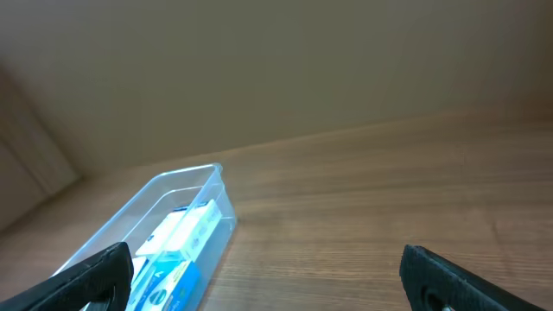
Which has the larger depth value, point x=318, y=33 or point x=457, y=274? point x=318, y=33
How much greater is the camera distance to point x=463, y=21 than to point x=391, y=282? 18.9 centimeters
Determine whether point x=228, y=105 is positioned farther from the camera than point x=271, y=47. yes
Checking: how far is point x=408, y=101 from my camera right now? 55.1 centimeters
Give an estimate of the distance between point x=408, y=101 and point x=391, y=282. 39.3 centimeters
